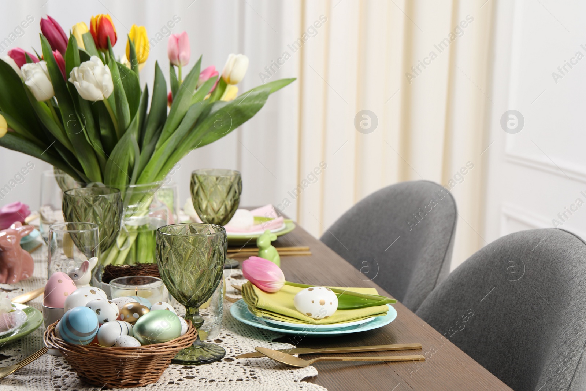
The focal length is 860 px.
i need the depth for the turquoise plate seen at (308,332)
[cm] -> ~105.7 centimeters
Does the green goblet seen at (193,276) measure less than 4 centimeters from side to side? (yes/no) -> No
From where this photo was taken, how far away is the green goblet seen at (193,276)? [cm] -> ~97.6 centimeters
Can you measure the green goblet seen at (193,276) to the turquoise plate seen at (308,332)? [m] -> ~0.173 meters
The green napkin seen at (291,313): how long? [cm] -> ~18.4 centimeters
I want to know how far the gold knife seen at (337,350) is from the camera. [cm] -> ~103.2 centimeters
